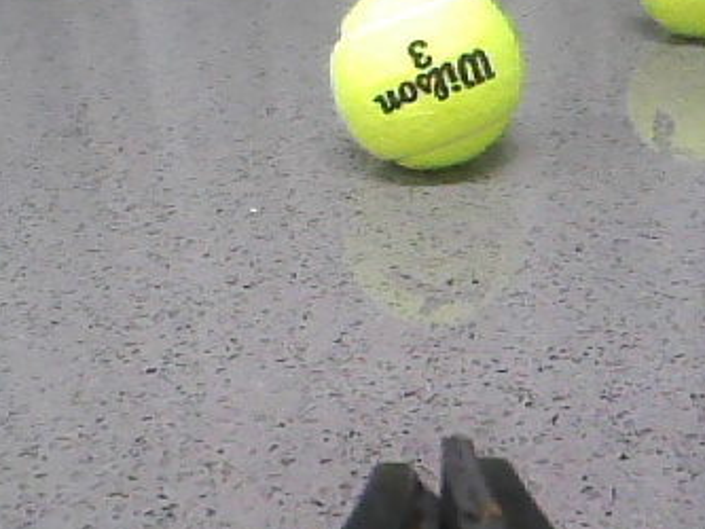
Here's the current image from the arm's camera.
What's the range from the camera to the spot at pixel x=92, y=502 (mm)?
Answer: Estimated at 226 millimetres.
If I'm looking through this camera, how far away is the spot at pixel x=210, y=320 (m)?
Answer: About 0.29 metres from the camera.
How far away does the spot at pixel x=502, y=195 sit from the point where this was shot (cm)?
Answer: The camera is 35 centimetres from the spot at pixel x=502, y=195.
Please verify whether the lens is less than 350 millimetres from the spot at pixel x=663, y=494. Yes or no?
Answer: Yes.
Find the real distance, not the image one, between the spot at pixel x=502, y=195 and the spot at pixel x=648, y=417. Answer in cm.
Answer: Around 13 centimetres, point to point.
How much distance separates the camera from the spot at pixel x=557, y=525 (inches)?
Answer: Around 8 inches.
